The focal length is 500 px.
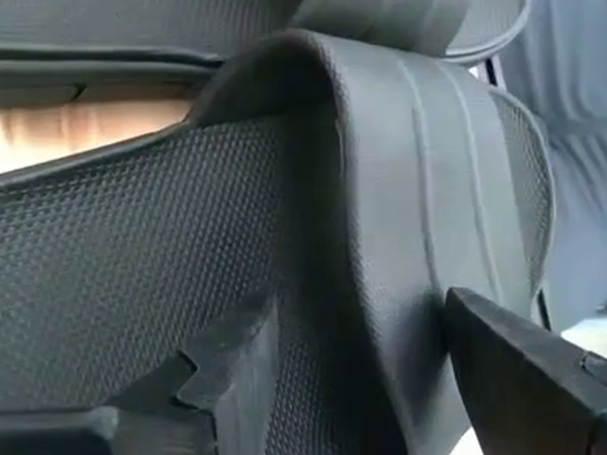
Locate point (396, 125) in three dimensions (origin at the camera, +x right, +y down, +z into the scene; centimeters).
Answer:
(1.9, -2.1, 10.2)

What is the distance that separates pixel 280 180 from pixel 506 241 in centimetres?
6.0

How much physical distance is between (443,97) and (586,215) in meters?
0.54

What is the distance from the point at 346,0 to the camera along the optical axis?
113 millimetres

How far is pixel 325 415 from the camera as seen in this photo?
11.5cm

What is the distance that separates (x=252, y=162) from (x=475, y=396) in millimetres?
70

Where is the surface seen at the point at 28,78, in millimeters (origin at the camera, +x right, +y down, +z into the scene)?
(-52, -28, 96)

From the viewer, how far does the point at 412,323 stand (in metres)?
0.10

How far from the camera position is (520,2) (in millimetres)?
174

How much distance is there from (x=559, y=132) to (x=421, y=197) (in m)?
0.56

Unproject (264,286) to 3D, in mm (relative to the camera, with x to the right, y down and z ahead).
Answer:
(-9, 14, 117)

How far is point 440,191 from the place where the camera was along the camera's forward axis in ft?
0.36

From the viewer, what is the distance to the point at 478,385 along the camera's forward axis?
88 millimetres

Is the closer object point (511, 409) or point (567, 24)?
point (511, 409)

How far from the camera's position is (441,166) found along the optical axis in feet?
0.36

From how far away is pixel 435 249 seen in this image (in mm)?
107

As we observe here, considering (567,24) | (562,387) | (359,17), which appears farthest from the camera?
(567,24)

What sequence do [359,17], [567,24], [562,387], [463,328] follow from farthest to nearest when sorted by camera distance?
[567,24]
[359,17]
[463,328]
[562,387]

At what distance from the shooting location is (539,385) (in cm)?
6.8

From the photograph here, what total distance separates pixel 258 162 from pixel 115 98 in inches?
1.38

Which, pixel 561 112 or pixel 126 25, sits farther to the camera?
pixel 561 112

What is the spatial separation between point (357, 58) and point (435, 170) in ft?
0.10

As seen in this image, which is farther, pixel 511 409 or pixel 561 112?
pixel 561 112
